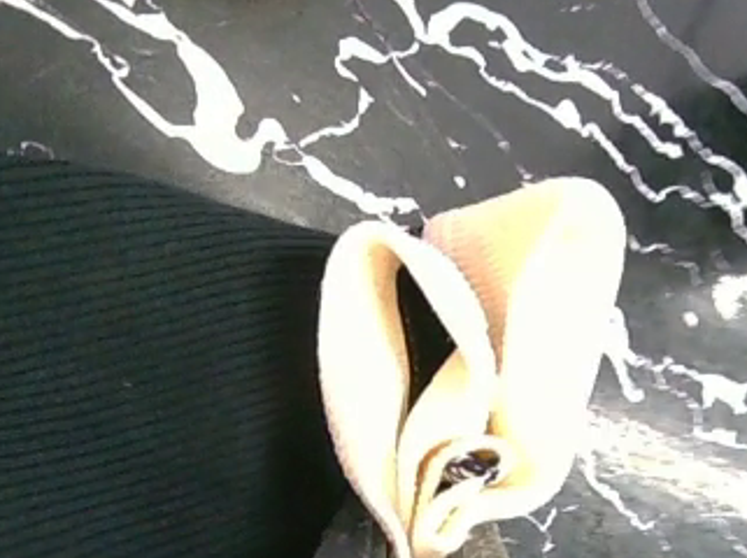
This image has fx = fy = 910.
Which way must you shift to be aligned with the black fabric at <10, 419>: left or right?
[1] left
[2] right
1

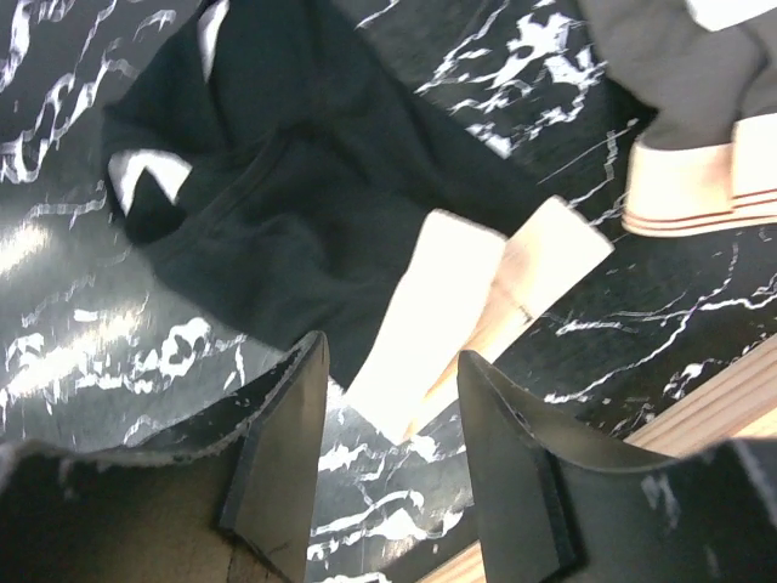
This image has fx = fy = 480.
Which way must you shift to be aligned with the black fabric at <322, 163>: left or right?
[1] right
[2] left
2

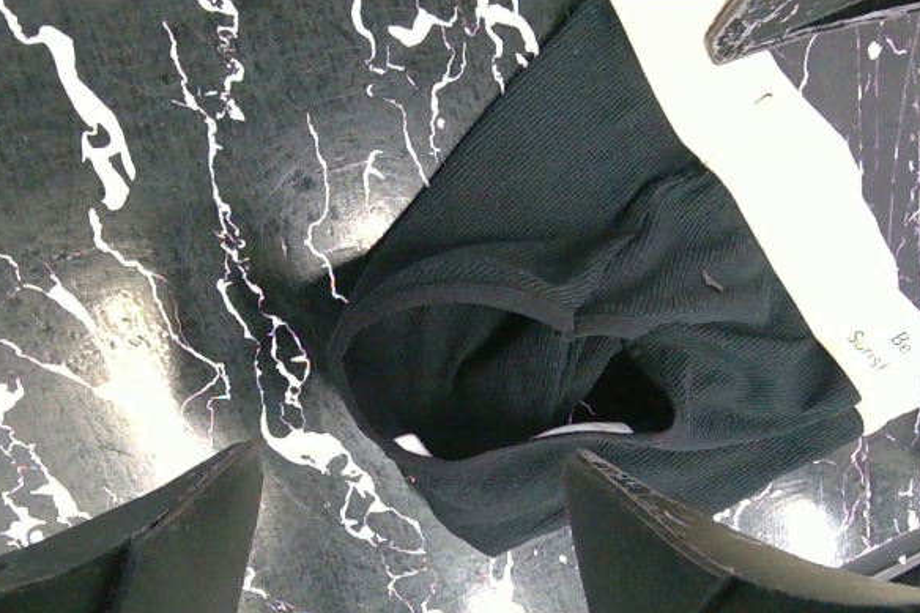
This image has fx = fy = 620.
Which way must you shift to be aligned with the black fabric at <572, 273>: left or right?
[1] left
[2] right
2

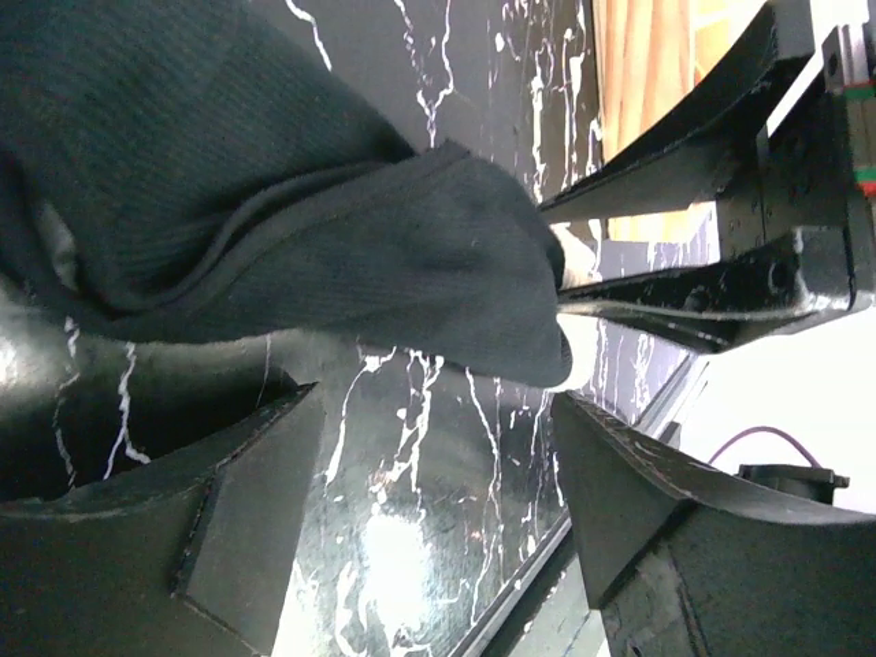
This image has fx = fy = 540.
Which way must you shift to be aligned with the black fabric at <236, 197>: left or right?
[1] left
[2] right
1

